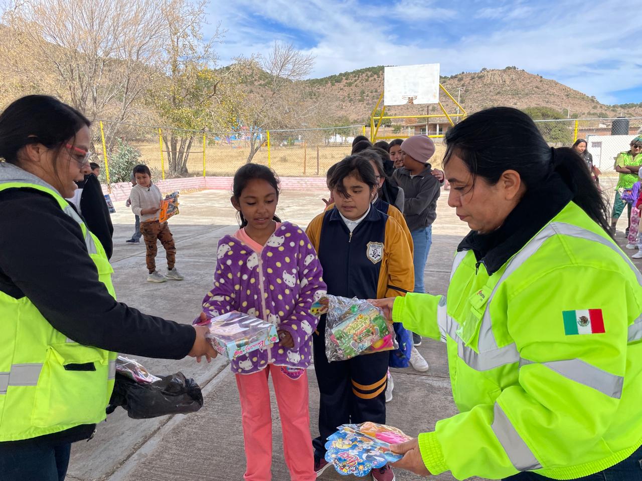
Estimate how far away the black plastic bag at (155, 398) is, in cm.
163.3
